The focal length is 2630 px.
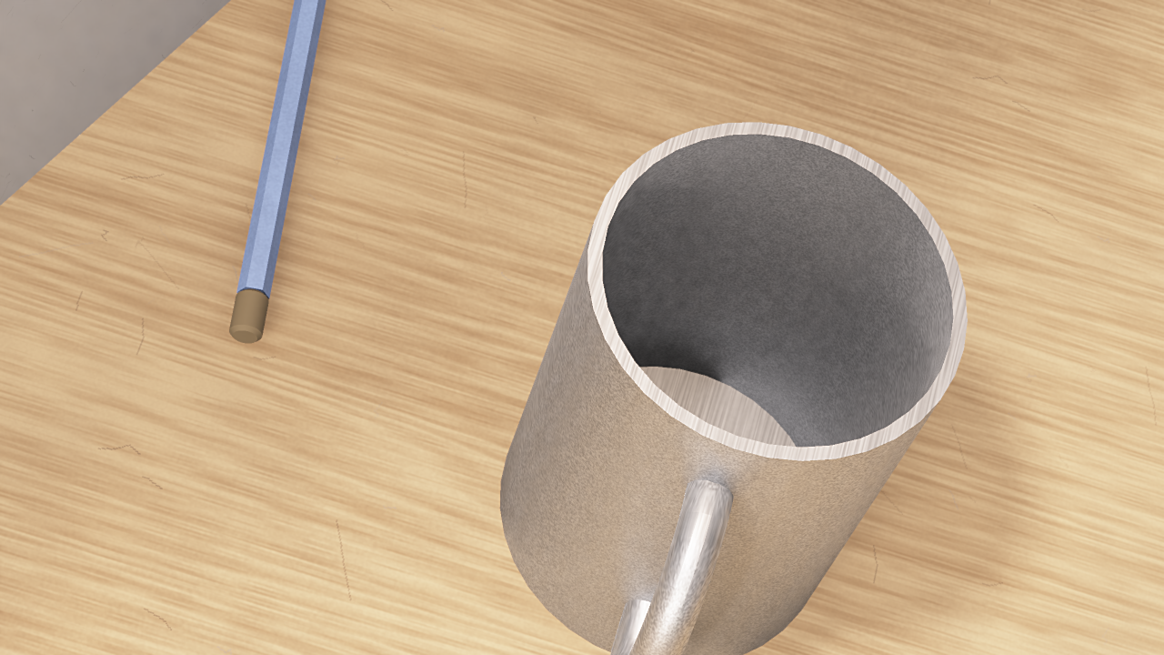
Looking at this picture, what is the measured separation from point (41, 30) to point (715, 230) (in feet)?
0.514

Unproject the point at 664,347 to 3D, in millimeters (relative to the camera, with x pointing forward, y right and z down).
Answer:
(630, 20, 5)

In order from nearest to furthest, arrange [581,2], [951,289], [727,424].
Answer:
[951,289]
[727,424]
[581,2]

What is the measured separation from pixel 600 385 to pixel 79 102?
17.3cm

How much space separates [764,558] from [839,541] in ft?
0.079

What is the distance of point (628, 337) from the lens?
62.1 cm

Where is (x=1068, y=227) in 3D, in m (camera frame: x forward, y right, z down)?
(0.688, 0.127, -0.026)

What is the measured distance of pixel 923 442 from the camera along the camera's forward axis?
2.122 feet

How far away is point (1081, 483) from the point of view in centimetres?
65.0

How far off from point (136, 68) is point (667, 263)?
0.488ft

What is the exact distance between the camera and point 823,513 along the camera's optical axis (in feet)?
1.775

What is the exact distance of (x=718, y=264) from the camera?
596 mm

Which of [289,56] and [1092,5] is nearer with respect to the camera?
[289,56]

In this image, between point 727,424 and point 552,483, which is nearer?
point 552,483

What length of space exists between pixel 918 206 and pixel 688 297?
77 millimetres

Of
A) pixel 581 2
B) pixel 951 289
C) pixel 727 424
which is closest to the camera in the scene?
pixel 951 289

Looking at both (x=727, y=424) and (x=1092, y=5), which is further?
(x=1092, y=5)

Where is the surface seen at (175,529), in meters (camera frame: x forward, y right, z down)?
(0.597, -0.092, 0.046)

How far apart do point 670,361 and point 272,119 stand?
0.116 metres

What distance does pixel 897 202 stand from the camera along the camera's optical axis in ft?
1.811

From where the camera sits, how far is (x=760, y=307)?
608 millimetres

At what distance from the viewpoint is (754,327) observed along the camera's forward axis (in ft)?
2.018

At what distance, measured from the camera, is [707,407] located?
0.635m
